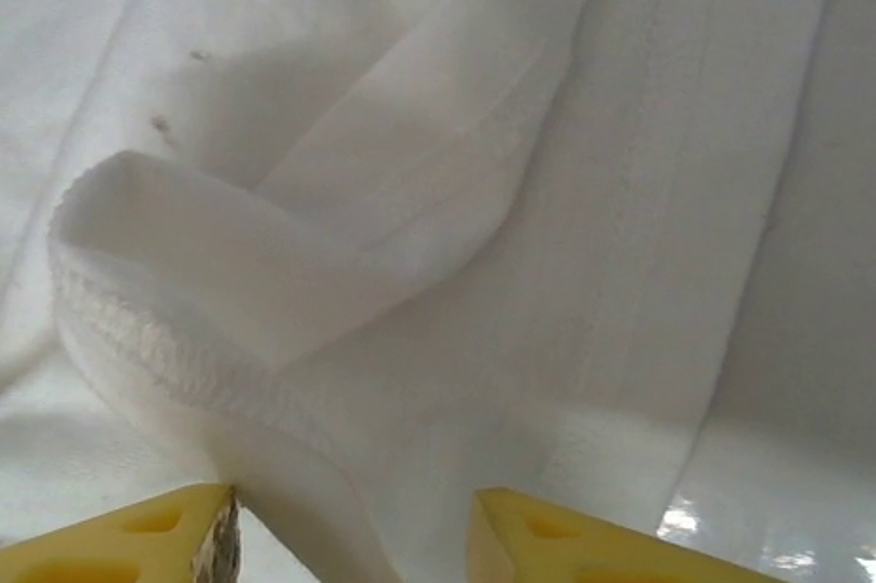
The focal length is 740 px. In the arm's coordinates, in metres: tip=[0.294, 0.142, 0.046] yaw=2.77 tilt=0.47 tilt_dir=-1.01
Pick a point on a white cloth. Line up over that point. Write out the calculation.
White cloth: pixel (344, 48)
Going straight down, the gripper lands at: (367, 504)
Gap right in the picture ≈ -0.014 m
Gap up in the picture ≈ 0.060 m
Picture right, in the arm's axes = (cos(yaw), sin(yaw)) = (cos(2.77), sin(2.77)) = (-0.932, 0.363)
Picture up, in the arm's axes = (-sin(yaw), cos(yaw)) = (-0.363, -0.932)
Move = gap right * picture right + gap up * picture up = -0.014 * (-0.932, 0.363) + 0.060 * (-0.363, -0.932) = (-0.009, -0.061) m
New position = tip + move = (0.294, 0.142) + (-0.009, -0.061) = (0.285, 0.081) m
Length of the move = sqrt((-0.009)^2 + (-0.061)^2) = 0.062 m
Lined up already (within 0.02 m)? 0.062 >= 0.02, so no
